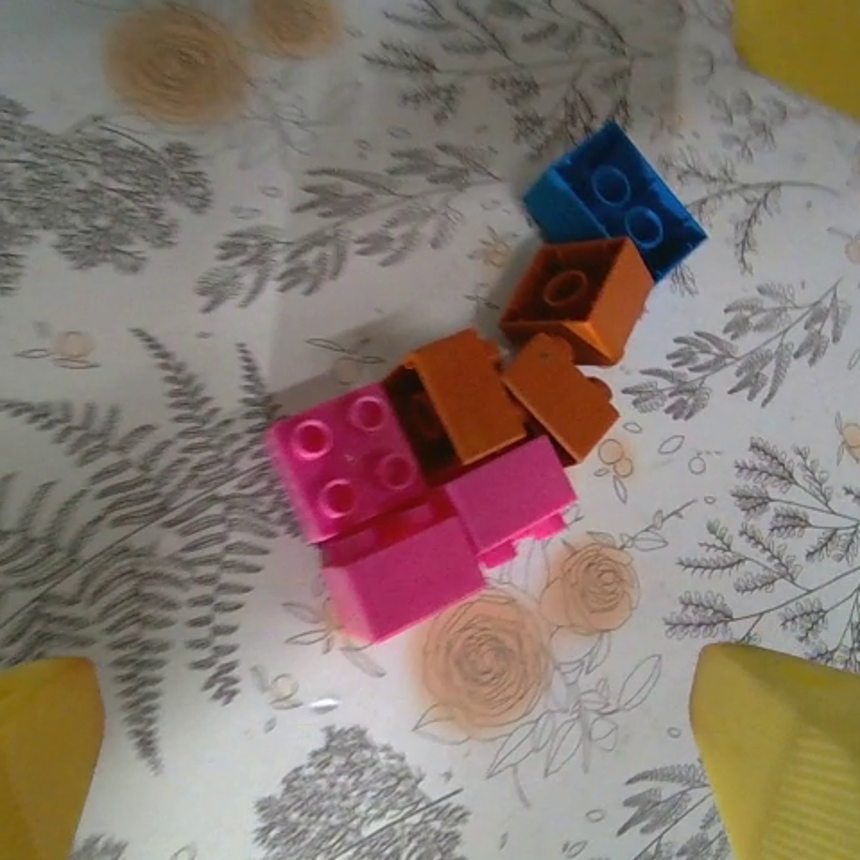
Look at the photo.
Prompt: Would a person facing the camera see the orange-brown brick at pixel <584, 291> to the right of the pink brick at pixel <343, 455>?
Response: no

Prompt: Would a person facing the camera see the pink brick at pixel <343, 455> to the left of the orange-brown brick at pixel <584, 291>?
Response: no

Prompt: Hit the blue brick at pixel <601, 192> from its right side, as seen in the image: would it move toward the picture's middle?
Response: yes

